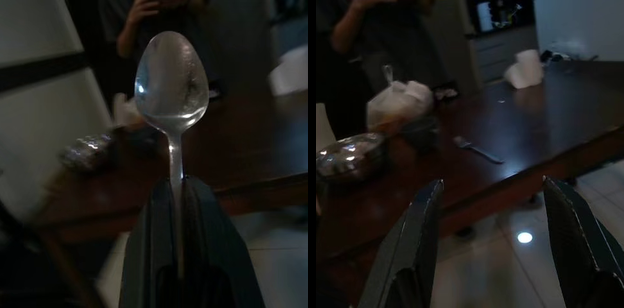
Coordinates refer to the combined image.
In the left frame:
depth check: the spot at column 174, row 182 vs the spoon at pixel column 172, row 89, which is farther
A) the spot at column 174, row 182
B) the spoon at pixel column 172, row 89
B)
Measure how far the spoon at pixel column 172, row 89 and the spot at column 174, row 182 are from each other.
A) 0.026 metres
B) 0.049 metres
B)
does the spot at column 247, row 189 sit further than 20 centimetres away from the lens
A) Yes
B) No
A)
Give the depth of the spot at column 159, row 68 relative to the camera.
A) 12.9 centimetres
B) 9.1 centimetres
A)
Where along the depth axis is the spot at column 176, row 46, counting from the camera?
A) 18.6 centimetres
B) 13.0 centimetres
B)
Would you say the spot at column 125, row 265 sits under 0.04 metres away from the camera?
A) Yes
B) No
B)
